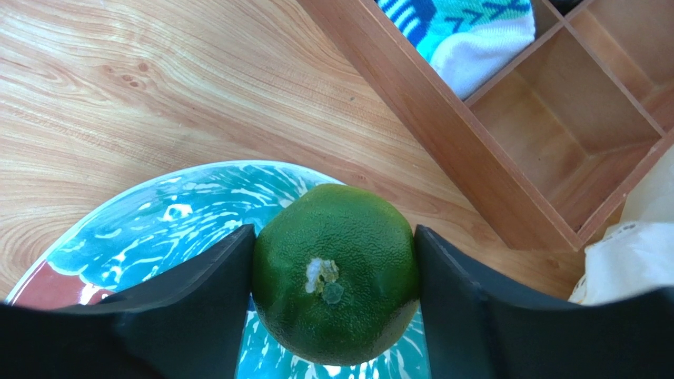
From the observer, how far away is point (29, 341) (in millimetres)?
42

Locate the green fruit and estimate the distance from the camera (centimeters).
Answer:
(336, 277), 10.4 centimeters

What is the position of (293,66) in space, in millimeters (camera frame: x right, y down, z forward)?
(-24, -75, 209)

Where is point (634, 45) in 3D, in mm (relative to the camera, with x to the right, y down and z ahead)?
(215, -102, 240)

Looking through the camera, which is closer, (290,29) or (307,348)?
(307,348)

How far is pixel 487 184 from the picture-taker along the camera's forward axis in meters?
0.186

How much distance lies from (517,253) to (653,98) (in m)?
0.153

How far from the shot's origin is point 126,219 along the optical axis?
159mm

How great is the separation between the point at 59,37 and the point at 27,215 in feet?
0.331

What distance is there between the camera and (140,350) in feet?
0.198

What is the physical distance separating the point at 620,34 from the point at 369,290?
0.909 ft

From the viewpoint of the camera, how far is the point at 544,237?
178mm

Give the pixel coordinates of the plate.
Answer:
(158, 213)

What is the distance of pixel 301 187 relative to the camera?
0.563ft

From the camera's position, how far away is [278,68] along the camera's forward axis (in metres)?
0.207

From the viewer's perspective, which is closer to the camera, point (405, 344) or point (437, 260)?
point (437, 260)

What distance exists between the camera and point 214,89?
199mm

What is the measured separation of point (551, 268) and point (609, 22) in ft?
0.599

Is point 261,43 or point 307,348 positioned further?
point 261,43
